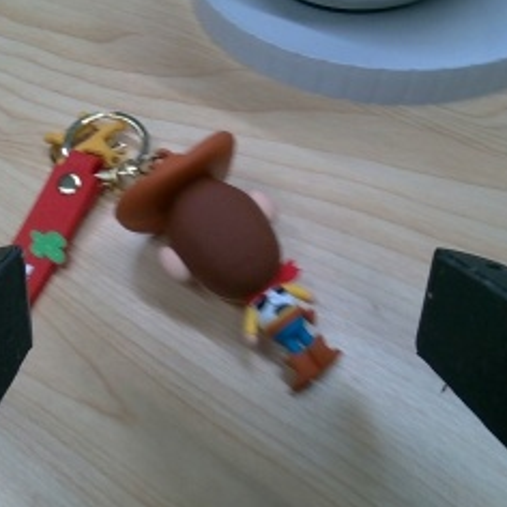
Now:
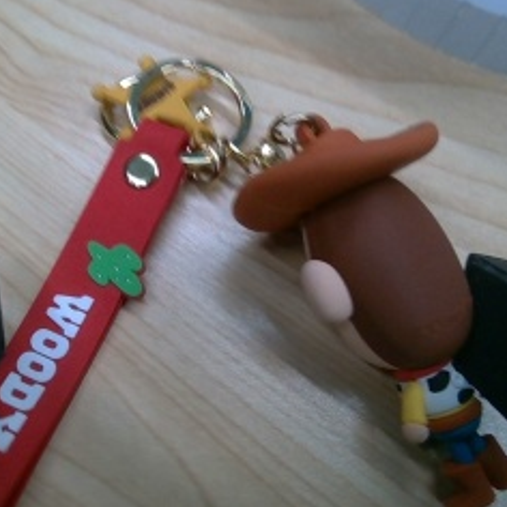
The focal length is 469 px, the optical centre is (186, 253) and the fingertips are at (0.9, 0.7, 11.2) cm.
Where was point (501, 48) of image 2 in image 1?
[330, 81]
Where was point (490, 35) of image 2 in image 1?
[320, 73]
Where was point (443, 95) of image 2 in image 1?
[294, 117]
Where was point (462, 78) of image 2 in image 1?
[309, 104]
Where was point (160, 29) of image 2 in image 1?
[96, 93]
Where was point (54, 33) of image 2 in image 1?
[23, 104]
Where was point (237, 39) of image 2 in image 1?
[149, 95]
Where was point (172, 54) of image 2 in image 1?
[101, 109]
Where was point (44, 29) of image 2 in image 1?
[16, 102]
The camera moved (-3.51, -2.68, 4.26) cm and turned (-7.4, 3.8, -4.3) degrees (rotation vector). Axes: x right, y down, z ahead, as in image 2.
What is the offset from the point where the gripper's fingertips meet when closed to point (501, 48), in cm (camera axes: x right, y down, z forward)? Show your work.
Same point in image 1: (330, 81)
Lens distortion: small
With the camera's turn undone = (330, 81) rotated by (7.4, -3.8, 4.3) degrees = (319, 24)
Parallax in x = 319 - 501 = -182 px
Pixels from centre = 319 - 186 = 133 px
Depth = (focal length × move right - pixels from centre × move ahead) / parallax = (469 × (-3.51) - 133 × 4.26) / (-182) = (-1646.19 - 566.58) / (-182) = -2212.77 / (-182) = 12.2 cm
Right of the camera = (x - centre x) × depth / focal length = (501 - 186) × 12.2 / 469 = 8.2 cm
Down from the camera = (y - centre y) × depth / focal length = (48 - 253) × 12.2 / 469 = -5.3 cm
Offset = (right, down, depth) - fingertips = (8.2, -5.3, 12.2) - (0.9, 0.7, 11.2) = (7.3, -6.0, 1.0) cm
Would closing now pinch that exact spot? no
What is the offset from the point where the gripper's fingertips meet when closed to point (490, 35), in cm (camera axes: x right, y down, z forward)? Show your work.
Same point in image 1: (320, 73)
Lens distortion: small
With the camera's turn undone = (320, 73) rotated by (7.4, -3.8, 4.3) degrees = (310, 14)
Parallax in x = 310 - 490 = -180 px
Pixels from centre = 310 - 186 = 124 px
Depth = (focal length × move right - pixels from centre × move ahead) / parallax = (469 × (-3.51) - 124 × 4.26) / (-180) = (-1646.19 - 528.24) / (-180) = -2174.43 / (-180) = 12.1 cm
Right of the camera ≈ 8.0 cm
Down from the camera ≈ -5.7 cm
Offset = (right, down, depth) - fingertips = (8.0, -5.7, 12.1) - (0.9, 0.7, 11.2) = (7.1, -6.4, 0.9) cm
Would closing now pinch that exact spot? no
